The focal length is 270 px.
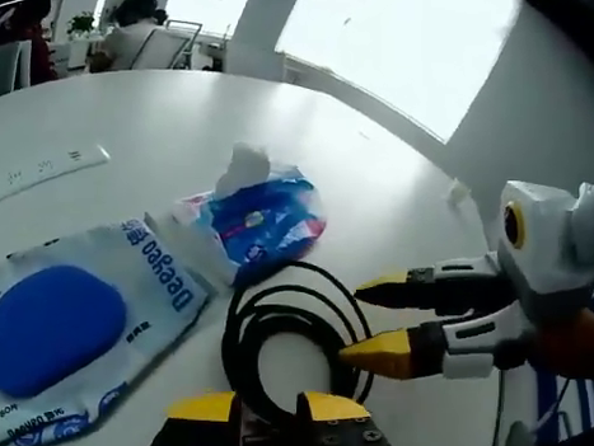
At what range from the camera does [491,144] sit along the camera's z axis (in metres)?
1.559

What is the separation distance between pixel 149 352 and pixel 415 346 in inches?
6.20

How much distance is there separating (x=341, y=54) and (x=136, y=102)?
2.206m

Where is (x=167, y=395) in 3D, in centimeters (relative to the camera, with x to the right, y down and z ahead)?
(-7.9, 10.2, 12.5)

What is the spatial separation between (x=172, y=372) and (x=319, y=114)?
805mm

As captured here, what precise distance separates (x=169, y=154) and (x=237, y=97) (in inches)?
15.82

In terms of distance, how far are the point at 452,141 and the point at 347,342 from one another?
6.762 ft

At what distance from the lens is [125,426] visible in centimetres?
9.8

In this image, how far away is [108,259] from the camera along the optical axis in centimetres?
16.3

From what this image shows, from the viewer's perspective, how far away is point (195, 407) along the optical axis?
0.075 meters

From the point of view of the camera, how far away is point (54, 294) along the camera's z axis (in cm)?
12.1

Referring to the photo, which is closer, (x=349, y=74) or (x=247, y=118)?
(x=247, y=118)

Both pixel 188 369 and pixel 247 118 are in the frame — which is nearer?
pixel 188 369

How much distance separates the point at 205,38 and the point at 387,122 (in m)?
2.130

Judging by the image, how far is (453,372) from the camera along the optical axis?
0.113 meters

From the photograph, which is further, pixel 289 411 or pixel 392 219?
pixel 392 219

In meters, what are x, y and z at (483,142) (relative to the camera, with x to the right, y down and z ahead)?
(1.382, -0.654, 1.596)

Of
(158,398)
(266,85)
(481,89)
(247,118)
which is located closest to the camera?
(158,398)

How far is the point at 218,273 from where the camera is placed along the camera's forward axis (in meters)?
0.212

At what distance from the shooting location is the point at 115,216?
0.698 feet

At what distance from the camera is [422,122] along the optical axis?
74.29 inches

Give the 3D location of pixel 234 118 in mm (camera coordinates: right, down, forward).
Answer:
(-120, -211, 501)

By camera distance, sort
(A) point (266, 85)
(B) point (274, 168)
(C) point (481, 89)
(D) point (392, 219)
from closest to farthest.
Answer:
(B) point (274, 168) → (D) point (392, 219) → (A) point (266, 85) → (C) point (481, 89)
